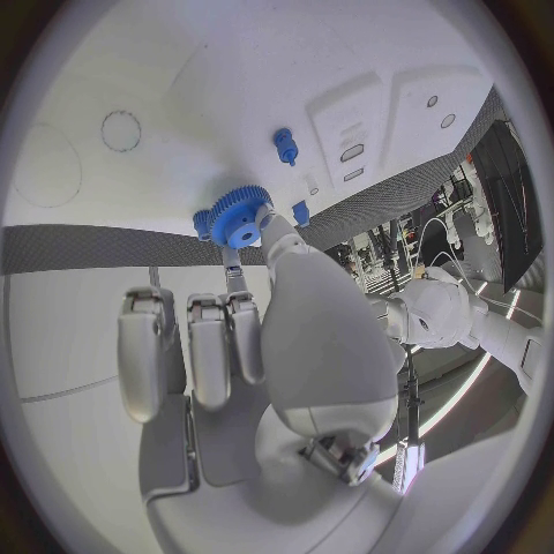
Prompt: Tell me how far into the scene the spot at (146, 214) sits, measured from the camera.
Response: Depth: 11.3 centimetres.

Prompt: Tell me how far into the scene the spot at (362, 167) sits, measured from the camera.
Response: Depth: 14.3 centimetres.

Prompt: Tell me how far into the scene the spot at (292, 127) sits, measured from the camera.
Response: Depth: 9.1 centimetres.

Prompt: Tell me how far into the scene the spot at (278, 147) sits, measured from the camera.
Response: Depth: 9.5 centimetres.

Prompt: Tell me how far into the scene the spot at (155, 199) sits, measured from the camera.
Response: Depth: 10.3 centimetres.

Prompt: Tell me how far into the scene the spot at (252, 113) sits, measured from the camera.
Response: Depth: 7.4 centimetres.

